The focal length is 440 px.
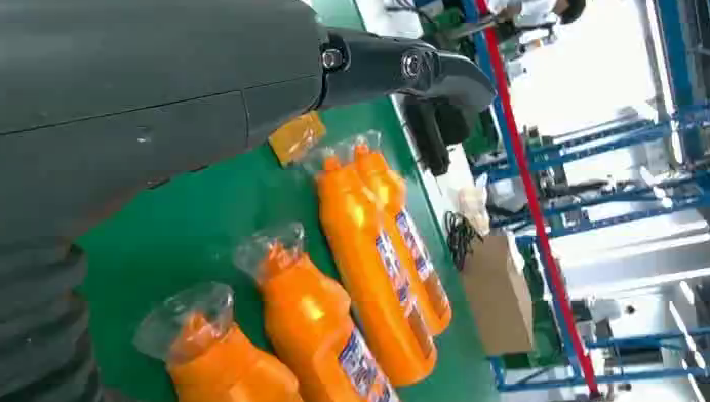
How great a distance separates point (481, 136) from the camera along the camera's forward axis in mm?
2433

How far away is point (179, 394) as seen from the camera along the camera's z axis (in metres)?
0.287

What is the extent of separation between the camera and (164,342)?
0.278 meters

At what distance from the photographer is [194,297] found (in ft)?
0.961

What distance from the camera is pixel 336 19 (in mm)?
747

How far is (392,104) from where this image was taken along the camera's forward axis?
88.5cm
